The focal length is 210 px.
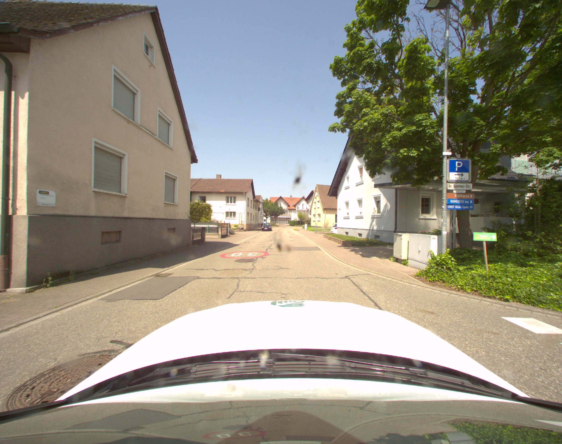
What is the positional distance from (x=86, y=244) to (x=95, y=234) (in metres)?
0.37

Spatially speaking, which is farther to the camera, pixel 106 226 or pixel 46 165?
pixel 106 226

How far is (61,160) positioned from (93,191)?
3.63ft

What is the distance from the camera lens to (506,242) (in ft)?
26.8

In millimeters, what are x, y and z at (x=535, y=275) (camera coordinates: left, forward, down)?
(-5961, 5000, 1283)

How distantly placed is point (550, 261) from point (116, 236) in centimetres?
1452

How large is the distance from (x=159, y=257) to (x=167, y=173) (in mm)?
4080

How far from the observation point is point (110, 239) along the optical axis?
6.87 meters

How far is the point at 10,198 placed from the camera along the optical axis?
4550 millimetres

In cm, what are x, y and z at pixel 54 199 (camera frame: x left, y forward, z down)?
(562, 512, -52)

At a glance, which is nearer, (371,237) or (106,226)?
(106,226)

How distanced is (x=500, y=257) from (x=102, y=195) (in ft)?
41.0

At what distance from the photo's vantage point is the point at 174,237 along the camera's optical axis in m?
10.9

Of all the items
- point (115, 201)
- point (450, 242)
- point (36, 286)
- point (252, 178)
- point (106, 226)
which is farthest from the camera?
point (252, 178)

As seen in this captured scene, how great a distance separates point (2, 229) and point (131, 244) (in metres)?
3.25

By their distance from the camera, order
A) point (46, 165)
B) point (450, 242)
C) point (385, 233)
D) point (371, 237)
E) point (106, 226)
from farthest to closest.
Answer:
point (371, 237), point (385, 233), point (450, 242), point (106, 226), point (46, 165)

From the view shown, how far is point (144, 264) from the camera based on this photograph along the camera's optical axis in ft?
25.0

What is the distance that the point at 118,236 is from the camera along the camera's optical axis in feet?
23.6

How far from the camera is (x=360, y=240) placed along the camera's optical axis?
13.5 meters

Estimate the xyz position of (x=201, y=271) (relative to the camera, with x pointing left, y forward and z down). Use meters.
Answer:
(2.68, 6.79, 1.62)

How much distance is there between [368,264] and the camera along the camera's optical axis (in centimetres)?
750

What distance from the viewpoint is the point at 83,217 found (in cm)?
582
